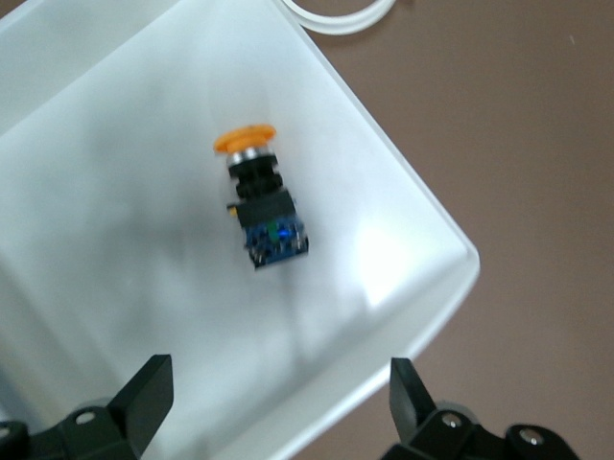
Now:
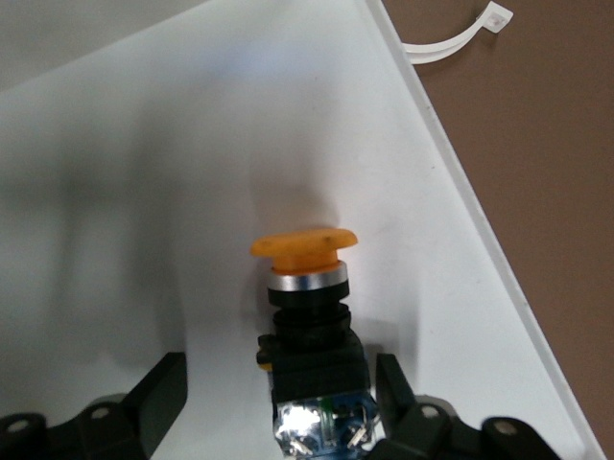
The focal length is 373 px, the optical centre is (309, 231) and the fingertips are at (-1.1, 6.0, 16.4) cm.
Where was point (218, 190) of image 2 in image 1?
[194, 120]
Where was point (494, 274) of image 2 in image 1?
[380, 143]
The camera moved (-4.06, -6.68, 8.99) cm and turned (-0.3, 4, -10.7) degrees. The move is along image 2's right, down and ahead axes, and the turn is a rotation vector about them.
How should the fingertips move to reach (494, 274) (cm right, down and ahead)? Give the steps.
Match in image 1: (380, 143)
Lens distortion: small
With the camera's turn undone = (380, 143) rotated by (0.3, -4, 10.7) degrees = (369, 154)
Disparity in x = 369 − 494 = -125 px
Pixels from centre = 369 − 309 = 60 px
Depth = (focal length × move right − pixels from centre × move ahead) ÷ disparity = (373 × (-4.06) − 60 × 8.99) ÷ (-125) = (-1514.38 − 539.4) ÷ (-125) = -2053.78 ÷ (-125) = 16.4 cm
Right of the camera = (x − centre x) × depth ÷ focal length = (494 − 309) × 16.4 ÷ 373 = 8.1 cm
Down from the camera = (y − centre y) × depth ÷ focal length = (274 − 231) × 16.4 ÷ 373 = 1.9 cm
From the fingertips = (right, down, depth) − fingertips = (8.1, 1.9, 16.4) − (-1.1, 6.0, 16.4) = (9.2, -4.1, 0.0) cm
Between the fingers? no
